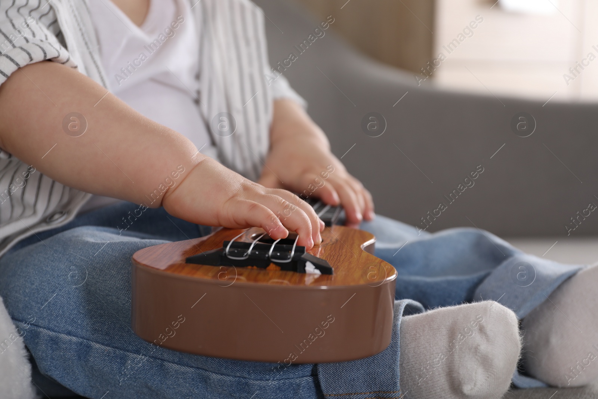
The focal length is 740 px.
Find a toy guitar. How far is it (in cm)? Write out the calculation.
Location: (266, 296)
Opposite edges: (131, 294), (393, 296)
Size in pixels = sqrt((393 - 131)^2 + (296 - 294)^2) = 262 px
Physical size: about 15.9 cm
Depth = focal length * physical size / size in pixels = 740 * 15.9 / 262 = 44.9 cm
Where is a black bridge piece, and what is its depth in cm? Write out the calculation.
Location: (262, 257)
Opposite edges: (189, 257), (331, 266)
Size in pixels = sqrt((331 - 189)^2 + (266 - 257)^2) = 142 px
Physical size: about 9.0 cm
Depth = focal length * physical size / size in pixels = 740 * 9.0 / 142 = 46.9 cm
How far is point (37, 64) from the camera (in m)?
0.556
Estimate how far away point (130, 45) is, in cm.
67.9
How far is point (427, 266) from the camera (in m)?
0.654
